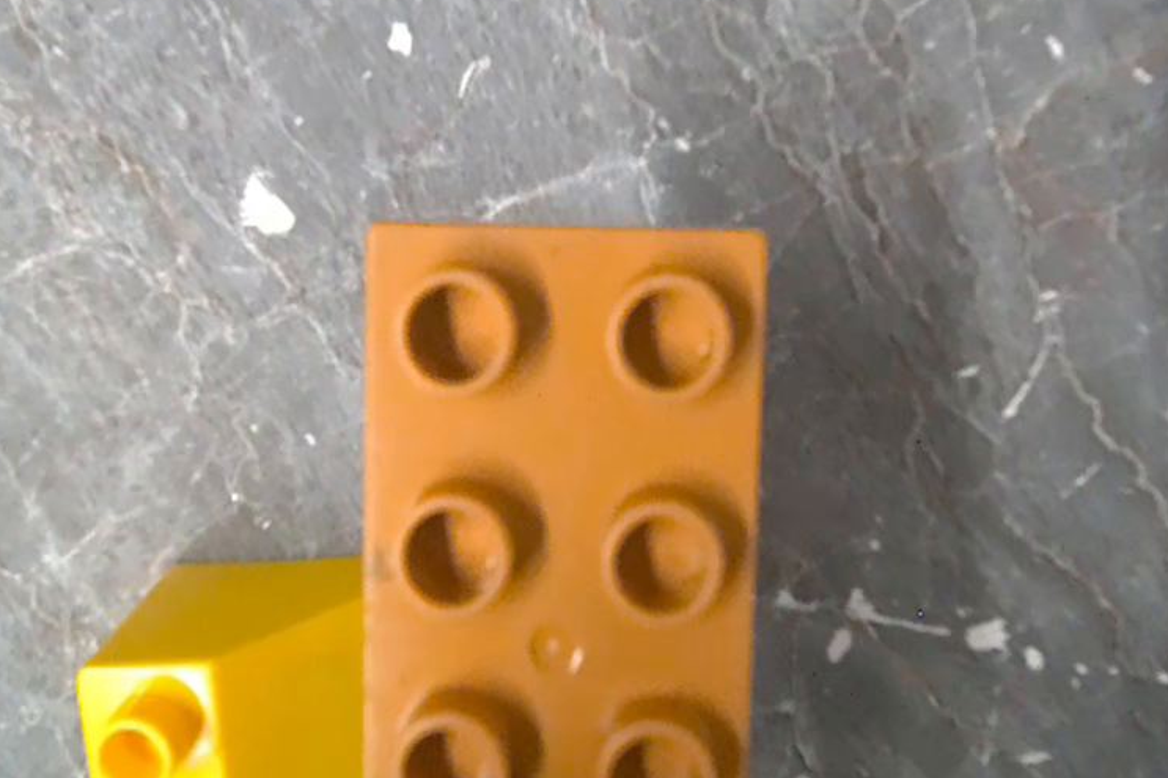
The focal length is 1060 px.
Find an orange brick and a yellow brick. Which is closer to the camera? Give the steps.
Orange brick: pixel (555, 351), depth ≈ 8.2 cm
Yellow brick: pixel (220, 692), depth ≈ 12.3 cm
Depths: 8.2 < 12.3
Answer: orange brick
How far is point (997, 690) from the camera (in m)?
0.149
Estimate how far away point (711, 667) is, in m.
0.083
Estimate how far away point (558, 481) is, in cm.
8.2
